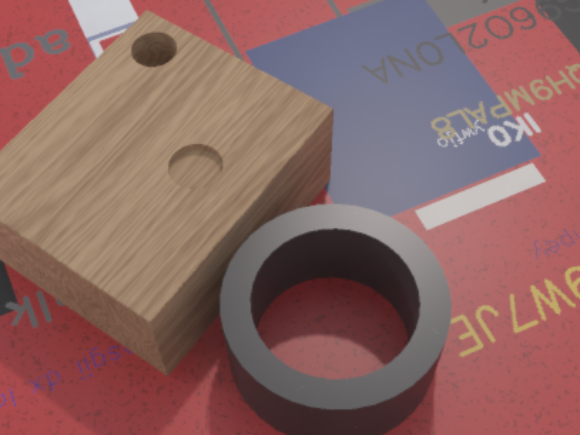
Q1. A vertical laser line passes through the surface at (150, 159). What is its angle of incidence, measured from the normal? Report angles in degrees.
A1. 0

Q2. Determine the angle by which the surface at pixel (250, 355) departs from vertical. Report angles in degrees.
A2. 90

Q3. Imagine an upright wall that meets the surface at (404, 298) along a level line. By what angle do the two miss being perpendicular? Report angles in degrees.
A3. 90

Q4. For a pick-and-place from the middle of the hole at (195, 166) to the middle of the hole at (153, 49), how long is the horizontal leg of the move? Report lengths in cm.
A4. 7.9

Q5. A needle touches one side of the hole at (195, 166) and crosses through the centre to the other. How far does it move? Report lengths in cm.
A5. 2.6

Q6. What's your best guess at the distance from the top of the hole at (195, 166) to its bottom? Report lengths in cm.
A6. 0.5

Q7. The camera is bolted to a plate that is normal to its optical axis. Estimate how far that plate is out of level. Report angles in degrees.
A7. 33

